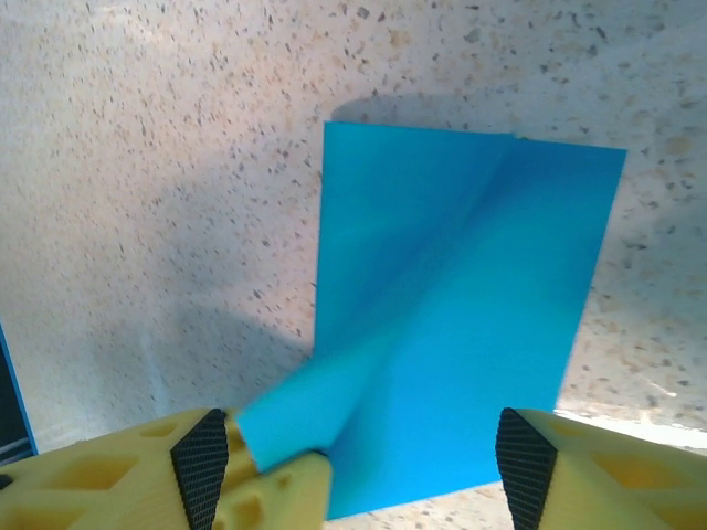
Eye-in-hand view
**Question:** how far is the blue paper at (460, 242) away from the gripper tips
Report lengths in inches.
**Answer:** 2.6 in.

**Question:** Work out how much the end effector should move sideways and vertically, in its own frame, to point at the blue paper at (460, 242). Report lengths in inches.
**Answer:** 1.2 in to the right, 0.8 in up.

